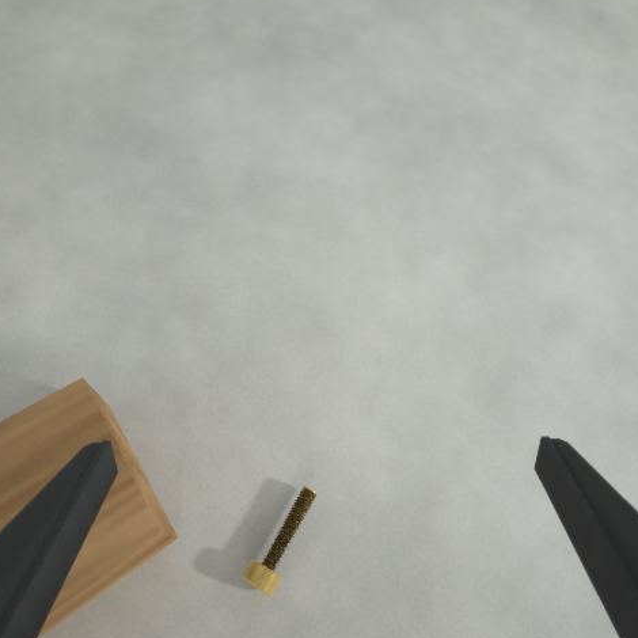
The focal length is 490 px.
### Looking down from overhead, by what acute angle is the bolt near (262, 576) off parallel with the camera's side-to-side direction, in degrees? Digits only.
59

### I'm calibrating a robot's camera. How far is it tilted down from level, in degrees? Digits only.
65

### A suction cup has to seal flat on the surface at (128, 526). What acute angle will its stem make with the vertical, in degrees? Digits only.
0

